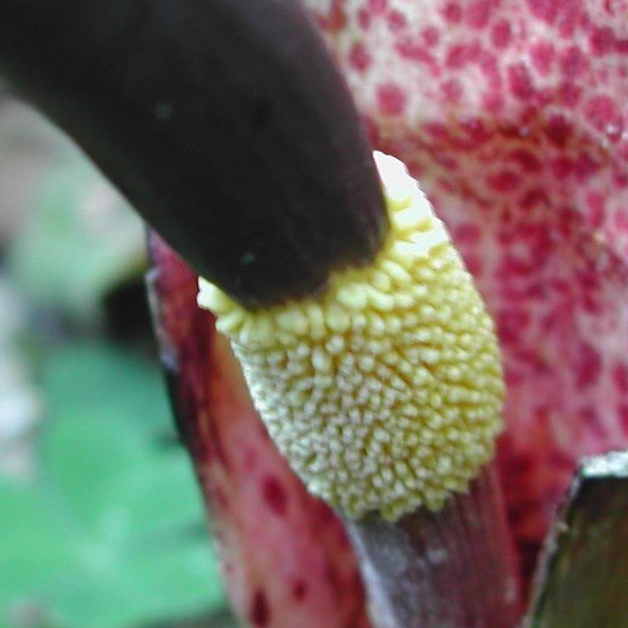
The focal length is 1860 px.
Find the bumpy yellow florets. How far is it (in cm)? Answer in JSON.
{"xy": [378, 369], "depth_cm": 11.3}
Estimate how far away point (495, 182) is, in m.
0.135
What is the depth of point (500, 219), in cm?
13.7
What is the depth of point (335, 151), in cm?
10.6
